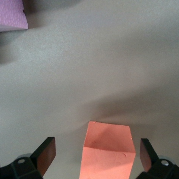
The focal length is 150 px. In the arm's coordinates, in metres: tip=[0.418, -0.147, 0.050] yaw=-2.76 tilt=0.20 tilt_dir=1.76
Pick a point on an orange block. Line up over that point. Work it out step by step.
Orange block: at (107, 153)
Where the gripper would land: (98, 141)
Error right in the image ≈ 0.012 m
Error up in the image ≈ -0.009 m
Image right, in the arm's axes = (cos(yaw), sin(yaw)) = (cos(-2.76), sin(-2.76)) = (-0.928, -0.372)
Image up, in the arm's axes = (-sin(yaw), cos(yaw)) = (0.372, -0.928)
Move = error right · image right + error up · image up = 0.012 · (-0.928, -0.372) + (-0.009) · (0.372, -0.928) = (-0.014, 0.004) m
Goal = tip + move = (0.418, -0.147) + (-0.014, 0.004) = (0.404, -0.143) m
Distance to move = √((-0.014)² + 0.004²) = 0.015 m
Lined up already (within 0.02 m)? 0.015 < 0.02, so yes
